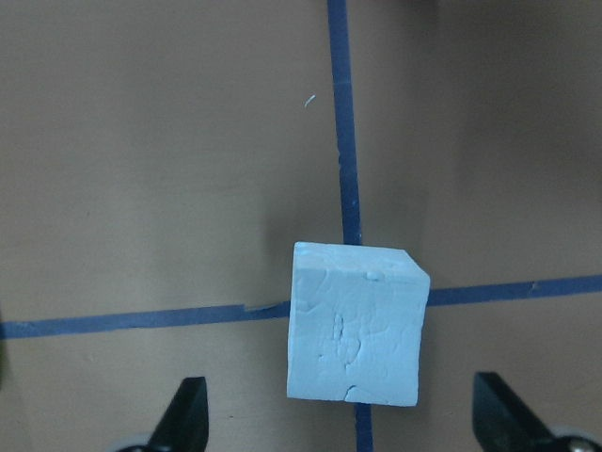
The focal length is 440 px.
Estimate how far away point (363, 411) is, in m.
0.260
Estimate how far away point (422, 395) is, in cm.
25.8
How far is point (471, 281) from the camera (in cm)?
24.6
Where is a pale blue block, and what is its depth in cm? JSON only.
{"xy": [358, 297], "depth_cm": 18.7}
